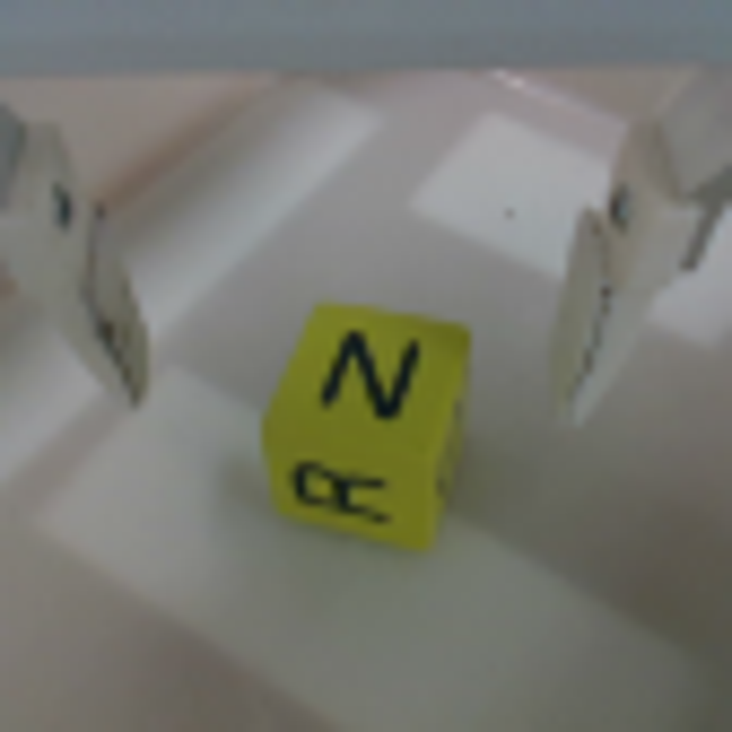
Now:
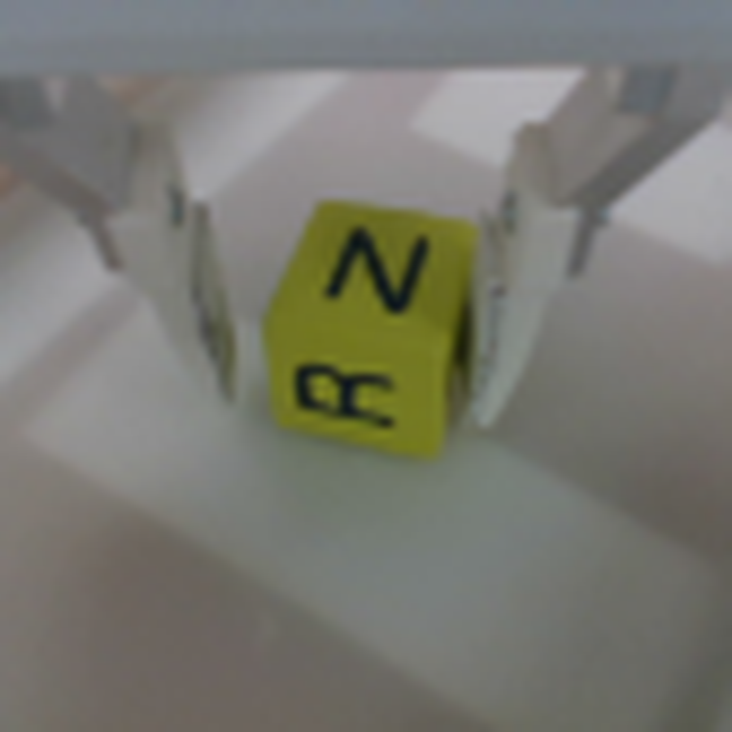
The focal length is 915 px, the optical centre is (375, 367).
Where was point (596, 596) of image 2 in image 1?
[584, 690]
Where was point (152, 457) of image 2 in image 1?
[158, 548]
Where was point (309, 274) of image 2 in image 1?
[305, 379]
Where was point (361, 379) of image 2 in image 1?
[356, 481]
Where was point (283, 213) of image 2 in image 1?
[285, 300]
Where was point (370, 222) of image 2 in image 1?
[363, 326]
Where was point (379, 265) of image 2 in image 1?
[371, 370]
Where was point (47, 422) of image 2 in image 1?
[59, 514]
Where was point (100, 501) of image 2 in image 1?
[107, 593]
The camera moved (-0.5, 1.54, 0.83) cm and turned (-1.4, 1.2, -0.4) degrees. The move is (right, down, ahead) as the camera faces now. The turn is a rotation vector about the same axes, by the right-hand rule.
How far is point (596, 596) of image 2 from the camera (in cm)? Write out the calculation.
In image 1: (584, 690)
Lens distortion: small
Corrected for the turn = (584, 690) rotated by (1.4, -1.2, 0.4) degrees = (560, 665)
Shift in y = 665 - 596 = 69 px
Pixels from centre = 665 - 367 = 298 px
Depth = (focal length * move down - pixels from centre * move ahead) / shift = (915 * 1.54 - 298 * 0.83) / 69 = (1409.1 - 247.34) / 69 = 1161.76 / 69 = 16.8 cm
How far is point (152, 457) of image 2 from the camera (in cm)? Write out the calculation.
In image 1: (158, 548)
Lens distortion: small
Corrected for the turn = (158, 548) rotated by (1.4, -1.2, 0.4) degrees = (137, 524)
Shift in y = 524 - 457 = 67 px
Pixels from centre = 524 - 367 = 157 px
Depth = (focal length * move down - pixels from centre * move ahead) / shift = (915 * 1.54 - 157 * 0.83) / 67 = (1409.1 - 130.31) / 67 = 1278.79 / 67 = 19.1 cm
